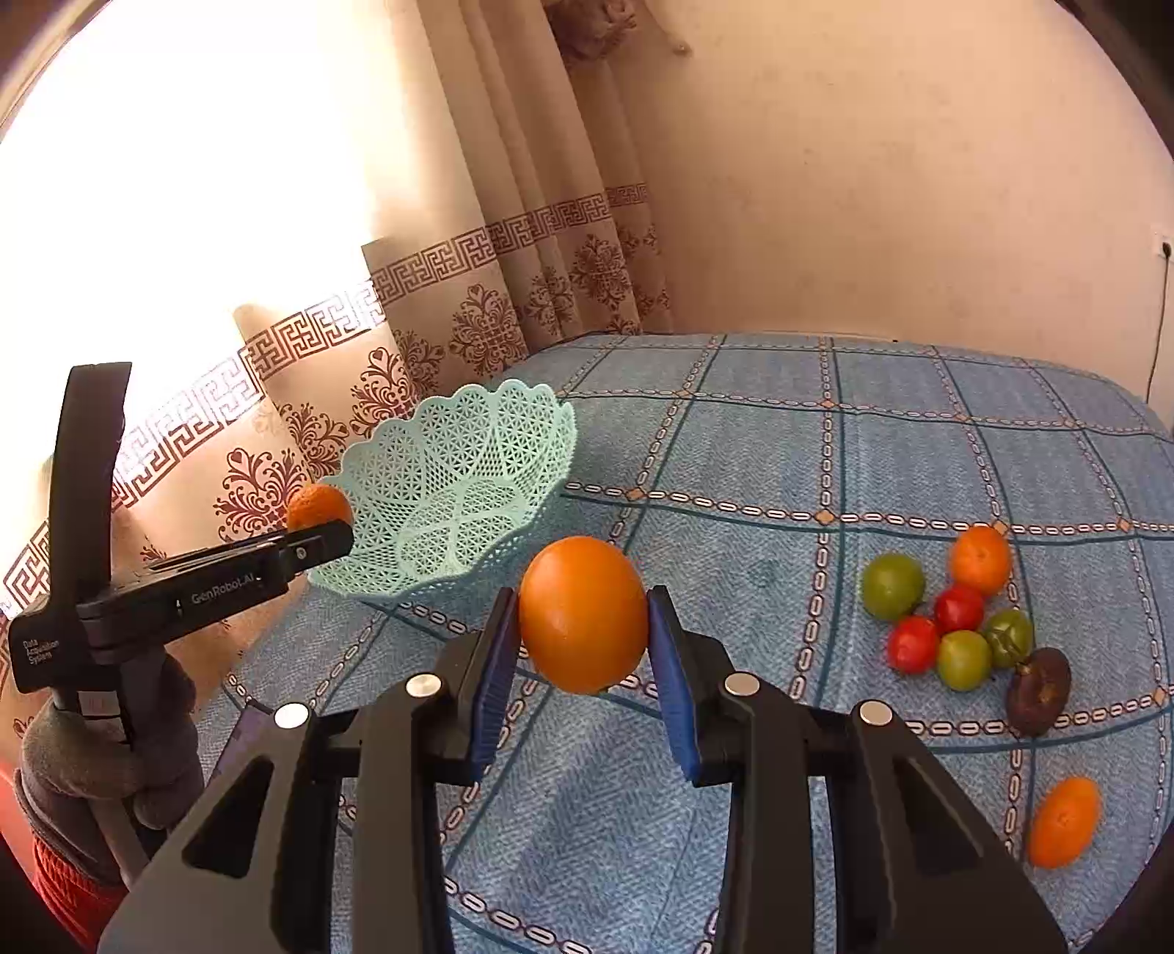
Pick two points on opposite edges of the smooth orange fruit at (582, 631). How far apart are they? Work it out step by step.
Physical size ≈ 4.1 cm
Edge pixels: (582, 536), (582, 693)
Apparent size = 693 - 536 = 157 px
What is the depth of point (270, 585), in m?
0.129
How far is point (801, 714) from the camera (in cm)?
6.6
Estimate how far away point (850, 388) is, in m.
0.342
